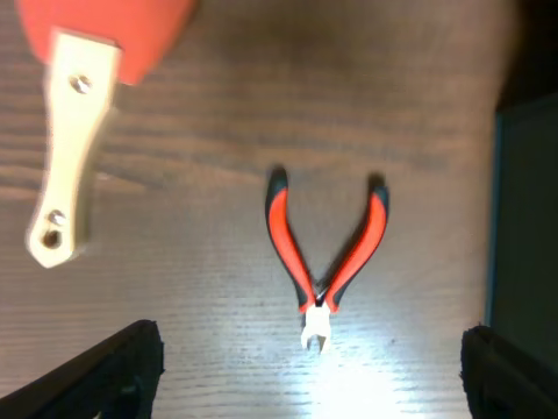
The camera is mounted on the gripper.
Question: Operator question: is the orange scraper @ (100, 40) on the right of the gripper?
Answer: No

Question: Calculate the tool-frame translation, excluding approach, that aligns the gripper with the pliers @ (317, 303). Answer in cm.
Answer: Right 0.3 centimetres and down 7.9 centimetres

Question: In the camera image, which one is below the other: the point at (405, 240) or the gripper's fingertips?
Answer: The gripper's fingertips

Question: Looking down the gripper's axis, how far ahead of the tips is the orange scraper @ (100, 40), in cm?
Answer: Approximately 15.4 centimetres

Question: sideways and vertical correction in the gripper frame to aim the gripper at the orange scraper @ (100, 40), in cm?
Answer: Left 11.7 centimetres and up 6.6 centimetres

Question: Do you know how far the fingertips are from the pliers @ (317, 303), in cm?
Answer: Approximately 13.6 centimetres

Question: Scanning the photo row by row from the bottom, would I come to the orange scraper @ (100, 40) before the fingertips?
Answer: No

